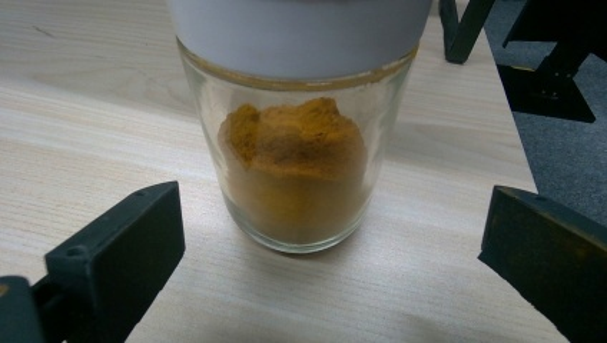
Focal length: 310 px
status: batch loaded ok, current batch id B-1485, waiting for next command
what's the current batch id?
B-1485

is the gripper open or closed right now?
it's open, with the two fingers spread wide apart.

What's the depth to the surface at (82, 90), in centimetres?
The depth is 19.1 centimetres.

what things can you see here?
a lidded glass jar of orange-brown powder, a wooden table, dark gripper fingers, grey carpet

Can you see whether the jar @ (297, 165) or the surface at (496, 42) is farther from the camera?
The surface at (496, 42) is deeper.

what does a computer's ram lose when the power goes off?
the data stored in it

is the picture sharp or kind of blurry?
it's a bit soft and grainy, but still clear enough to make things out.

